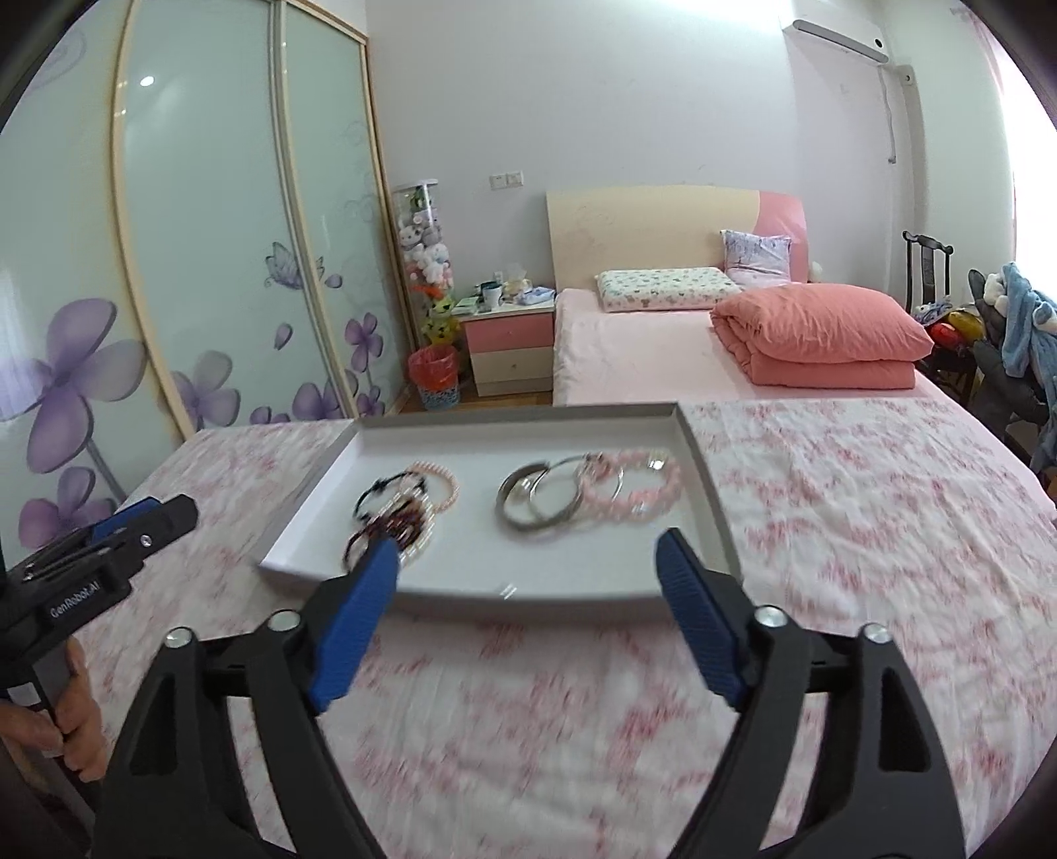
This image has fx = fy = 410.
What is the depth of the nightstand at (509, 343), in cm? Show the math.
Physical span ~ 46.0 cm
Opposite edges: (506, 303), (514, 392)
Span in the image = sqrt((514 - 506)**2 + (392 - 303)**2) = 89 px
Distance = focal length * physical span / span in the image = 410 * 46.0 / 89 = 211.9 cm
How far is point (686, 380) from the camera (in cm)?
111.4
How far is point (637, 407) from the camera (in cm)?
36.4
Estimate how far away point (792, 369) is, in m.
0.976
